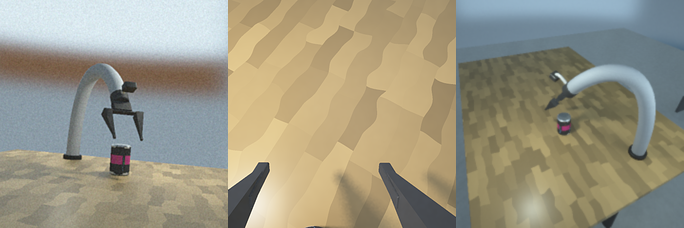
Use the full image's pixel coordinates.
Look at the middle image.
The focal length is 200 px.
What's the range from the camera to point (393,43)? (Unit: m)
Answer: 0.419 m
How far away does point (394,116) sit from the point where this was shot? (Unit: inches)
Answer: 13.7 in
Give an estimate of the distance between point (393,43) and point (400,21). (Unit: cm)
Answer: 7.0 cm
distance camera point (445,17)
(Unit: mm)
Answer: 465 mm
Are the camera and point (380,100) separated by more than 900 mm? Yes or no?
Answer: no
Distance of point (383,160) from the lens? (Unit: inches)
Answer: 12.3 in
